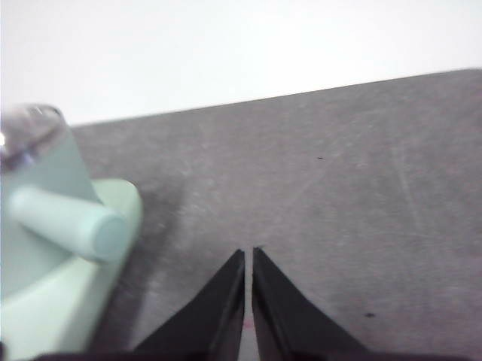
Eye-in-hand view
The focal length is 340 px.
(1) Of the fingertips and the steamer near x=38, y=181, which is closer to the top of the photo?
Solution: The steamer near x=38, y=181 is nearer the top of the photo than the fingertips.
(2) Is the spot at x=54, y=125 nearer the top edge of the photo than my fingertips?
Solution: Yes.
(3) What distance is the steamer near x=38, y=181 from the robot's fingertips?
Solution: The steamer near x=38, y=181 is 184 mm away.
